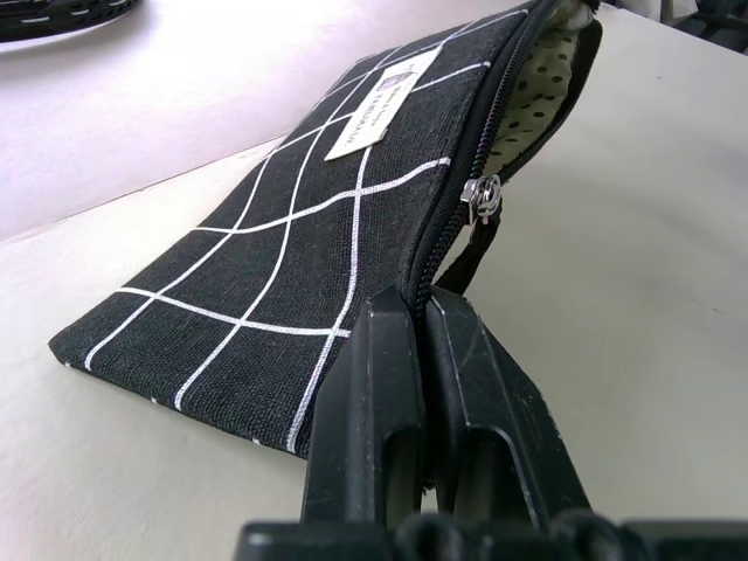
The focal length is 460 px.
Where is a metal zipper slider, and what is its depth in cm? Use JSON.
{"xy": [482, 193], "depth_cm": 10.8}
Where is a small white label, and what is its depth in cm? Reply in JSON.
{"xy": [378, 110], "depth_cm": 15.8}
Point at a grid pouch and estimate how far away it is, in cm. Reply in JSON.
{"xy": [227, 333], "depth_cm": 13.2}
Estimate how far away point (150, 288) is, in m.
0.16
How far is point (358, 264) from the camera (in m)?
0.12
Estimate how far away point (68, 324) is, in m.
0.15
